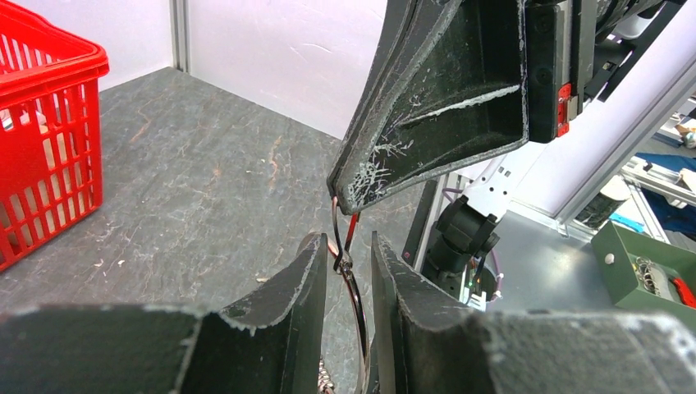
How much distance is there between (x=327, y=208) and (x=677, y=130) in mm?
1529

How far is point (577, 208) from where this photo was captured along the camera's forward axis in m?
0.782

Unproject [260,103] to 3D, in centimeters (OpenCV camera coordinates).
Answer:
(-24.1, -24.6, 91.7)

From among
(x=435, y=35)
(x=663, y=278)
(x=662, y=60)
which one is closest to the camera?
(x=435, y=35)

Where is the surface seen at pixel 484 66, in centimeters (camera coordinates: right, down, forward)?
(5.2, -5.2, 14.0)

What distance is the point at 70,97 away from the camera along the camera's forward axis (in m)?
0.383

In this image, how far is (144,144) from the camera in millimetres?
652

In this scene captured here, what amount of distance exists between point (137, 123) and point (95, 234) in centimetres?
28.6

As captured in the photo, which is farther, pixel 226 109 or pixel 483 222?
pixel 226 109

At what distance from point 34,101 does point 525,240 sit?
31.63 inches

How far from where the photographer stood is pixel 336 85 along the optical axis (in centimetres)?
82.3

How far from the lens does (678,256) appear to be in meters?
0.744

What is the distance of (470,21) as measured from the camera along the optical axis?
0.425ft

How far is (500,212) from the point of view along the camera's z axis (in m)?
0.497

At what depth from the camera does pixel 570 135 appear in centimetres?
71.7

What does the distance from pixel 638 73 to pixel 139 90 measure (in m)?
0.991

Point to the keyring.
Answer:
[354, 287]

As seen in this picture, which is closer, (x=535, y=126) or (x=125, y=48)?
(x=535, y=126)
